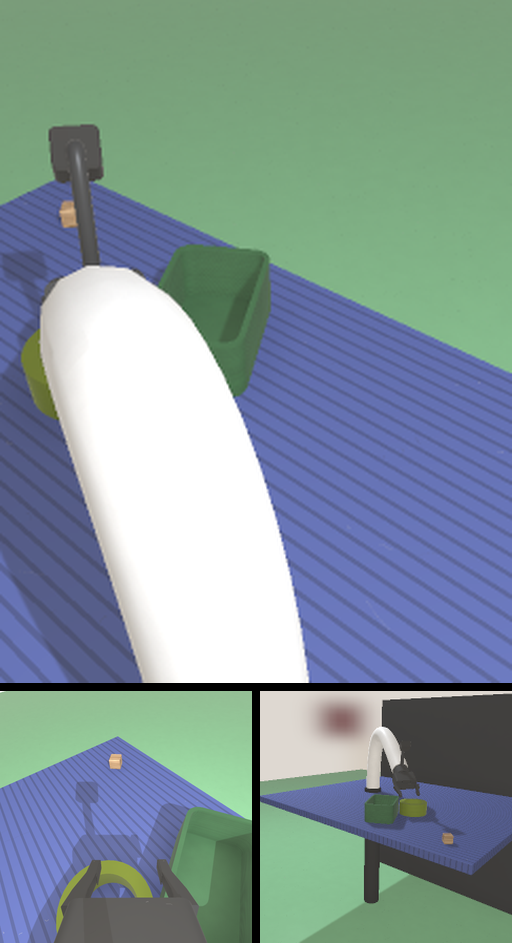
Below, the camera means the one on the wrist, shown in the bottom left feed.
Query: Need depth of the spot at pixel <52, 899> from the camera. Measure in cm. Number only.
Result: 23.1
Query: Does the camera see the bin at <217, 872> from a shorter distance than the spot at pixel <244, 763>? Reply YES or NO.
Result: YES.
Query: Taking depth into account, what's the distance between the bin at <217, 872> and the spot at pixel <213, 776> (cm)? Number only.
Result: 132.5
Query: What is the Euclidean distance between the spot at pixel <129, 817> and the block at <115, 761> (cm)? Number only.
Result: 15.5
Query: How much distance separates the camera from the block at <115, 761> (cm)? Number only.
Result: 37.9
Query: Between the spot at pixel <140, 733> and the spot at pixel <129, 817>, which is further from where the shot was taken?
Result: spot at pixel <140, 733>
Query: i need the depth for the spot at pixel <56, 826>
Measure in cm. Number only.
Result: 30.7
